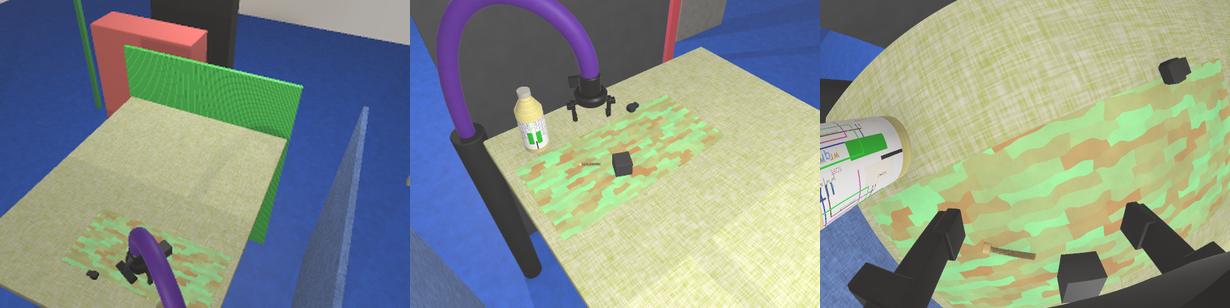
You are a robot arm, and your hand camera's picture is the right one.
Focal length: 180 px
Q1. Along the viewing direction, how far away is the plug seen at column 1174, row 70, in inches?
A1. about 4.4 in

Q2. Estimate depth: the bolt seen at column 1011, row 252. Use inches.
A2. about 6.5 in

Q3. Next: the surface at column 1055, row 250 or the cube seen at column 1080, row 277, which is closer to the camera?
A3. the cube seen at column 1080, row 277

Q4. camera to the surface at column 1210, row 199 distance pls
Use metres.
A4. about 0.165 m

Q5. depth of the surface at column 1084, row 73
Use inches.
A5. about 5.3 in

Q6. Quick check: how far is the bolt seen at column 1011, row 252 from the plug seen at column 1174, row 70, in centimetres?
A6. about 23.6 cm

